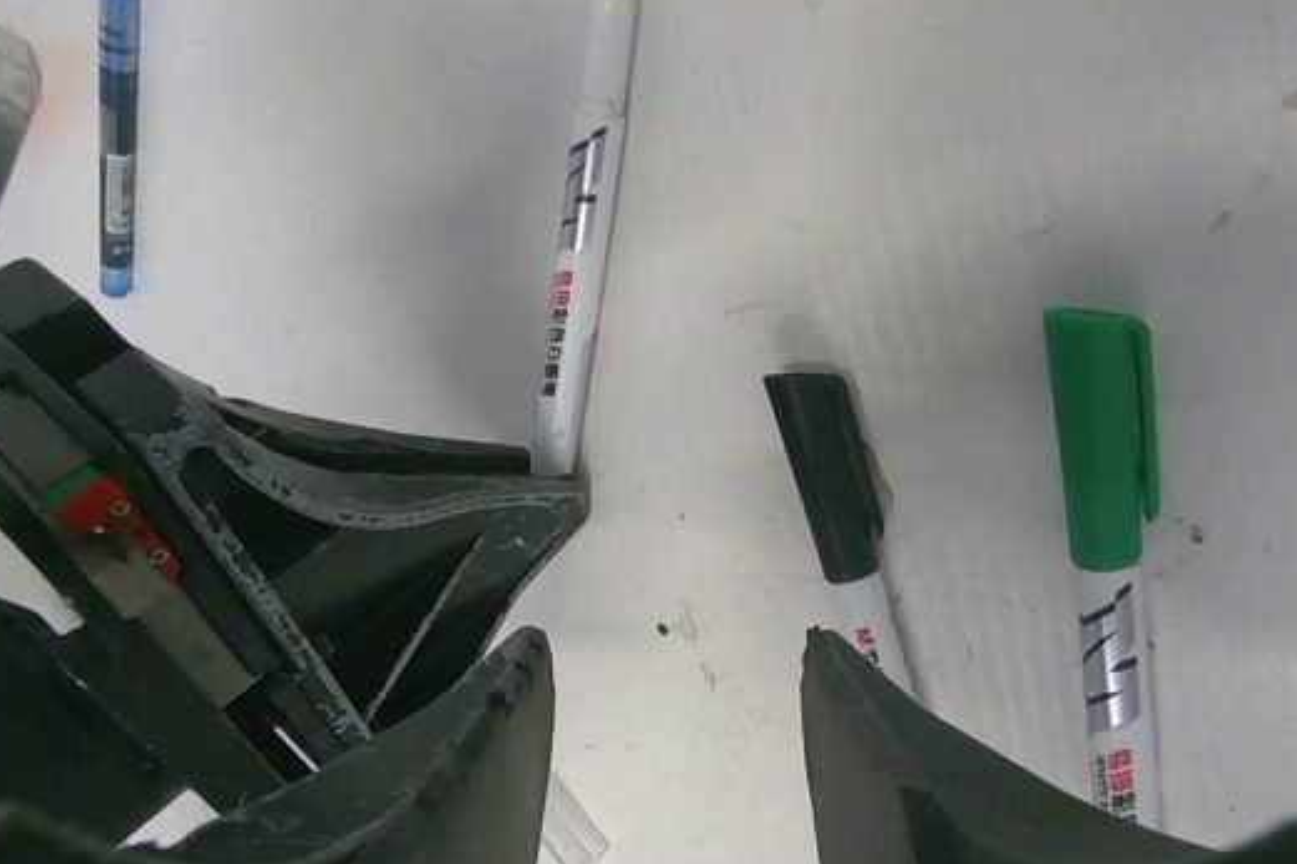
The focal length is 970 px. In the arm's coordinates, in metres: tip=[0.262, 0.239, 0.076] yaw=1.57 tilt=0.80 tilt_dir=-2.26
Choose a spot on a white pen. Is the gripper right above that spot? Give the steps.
White pen: pixel (815, 409)
Where the gripper would land: (839, 554)
Error right in the picture ≈ -0.008 m
Error up in the picture ≈ 0.026 m
Picture right, in the arm's axes = (cos(yaw), sin(yaw)) = (cos(1.57), sin(1.57)) = (0.001, 1.000)
Picture up, in the arm's axes = (-sin(yaw), cos(yaw)) = (-1.000, 0.001)
Move = error right × picture right + error up × picture up = -0.008 × (0.001, 1.000) + 0.026 × (-1.000, 0.001) = (-0.026, -0.008) m
Goal = tip + move = (0.262, 0.239) + (-0.026, -0.008) = (0.236, 0.231) m
Length of the move = √((-0.026)² + (-0.008)²) = 0.027 m
Lined up (within 0.02 m)? 0.027 ≥ 0.02, so no
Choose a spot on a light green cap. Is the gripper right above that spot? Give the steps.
Light green cap: pixel (1101, 359)
Where the gripper would land: (839, 554)
Error right in the picture ≈ 0.042 m
Error up in the picture ≈ 0.043 m
Picture right, in the arm's axes = (cos(yaw), sin(yaw)) = (cos(1.57), sin(1.57)) = (0.001, 1.000)
Picture up, in the arm's axes = (-sin(yaw), cos(yaw)) = (-1.000, 0.001)
Move = error right × picture right + error up × picture up = 0.042 × (0.001, 1.000) + 0.043 × (-1.000, 0.001) = (-0.043, 0.042) m
Goal = tip + move = (0.262, 0.239) + (-0.043, 0.042) = (0.219, 0.281) m
Length of the move = √((-0.043)² + 0.042²) = 0.060 m
Lined up (within 0.02 m)? 0.060 ≥ 0.02, so no
